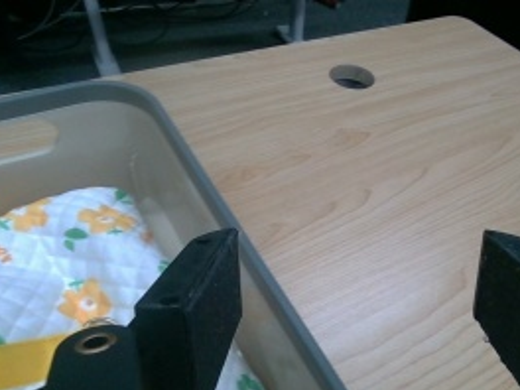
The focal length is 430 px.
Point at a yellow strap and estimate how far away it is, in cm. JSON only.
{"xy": [10, 365], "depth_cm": 19.4}
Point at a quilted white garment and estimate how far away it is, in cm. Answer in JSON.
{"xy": [60, 262], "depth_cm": 23.5}
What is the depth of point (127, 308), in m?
0.223
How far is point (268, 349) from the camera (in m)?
0.195
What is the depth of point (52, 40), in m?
1.596
